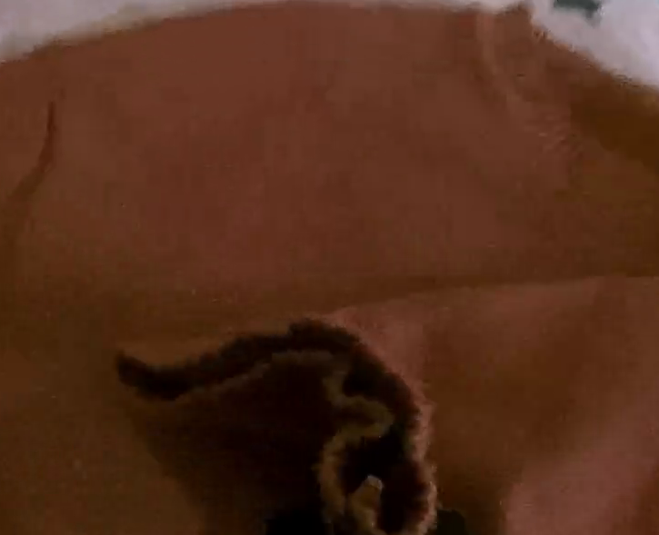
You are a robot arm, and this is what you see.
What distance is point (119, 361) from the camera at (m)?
about 0.123 m
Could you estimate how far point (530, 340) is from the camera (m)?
about 0.147 m
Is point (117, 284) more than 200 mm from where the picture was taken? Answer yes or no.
no
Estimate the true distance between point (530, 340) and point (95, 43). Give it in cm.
about 16.8 cm
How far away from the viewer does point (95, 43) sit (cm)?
about 16.9 cm
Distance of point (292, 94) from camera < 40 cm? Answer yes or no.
yes
